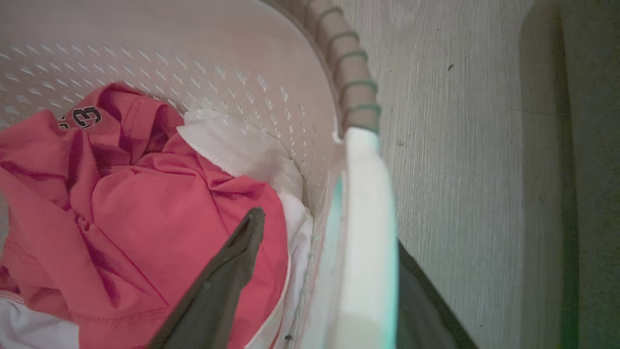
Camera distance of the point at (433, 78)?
23.0cm.
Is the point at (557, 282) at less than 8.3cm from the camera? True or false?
False.
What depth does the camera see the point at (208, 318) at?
6.3cm.
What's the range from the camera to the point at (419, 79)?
23.1cm.
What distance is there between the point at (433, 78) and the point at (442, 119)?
4.3cm.
